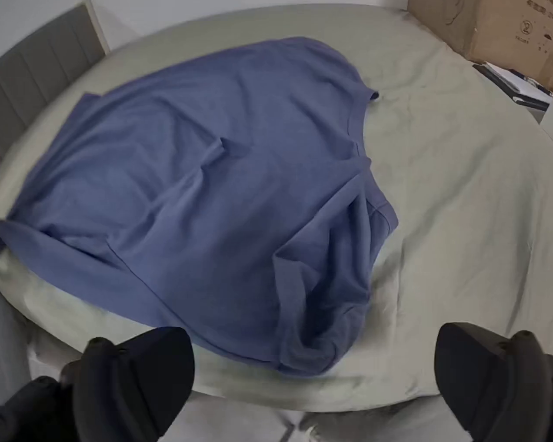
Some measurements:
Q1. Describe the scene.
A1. A crumpled blue garment is spread out on a rounded surface covered with pale greenish fabric. Two dark gripper fingers show at the bottom corners of the view. A cardboard box sits at the top right, and a grey padded panel with vertical seams is at the top left.

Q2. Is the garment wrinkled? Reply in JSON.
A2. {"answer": true}

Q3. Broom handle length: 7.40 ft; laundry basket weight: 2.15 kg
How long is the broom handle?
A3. 7.40 ft

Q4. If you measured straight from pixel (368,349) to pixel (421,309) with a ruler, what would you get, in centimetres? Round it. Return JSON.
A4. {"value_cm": 5}

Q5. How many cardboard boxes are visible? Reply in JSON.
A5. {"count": 1}

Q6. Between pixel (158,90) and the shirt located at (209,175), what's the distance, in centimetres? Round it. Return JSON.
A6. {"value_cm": 26}

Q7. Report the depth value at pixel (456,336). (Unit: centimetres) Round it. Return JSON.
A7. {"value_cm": 7}

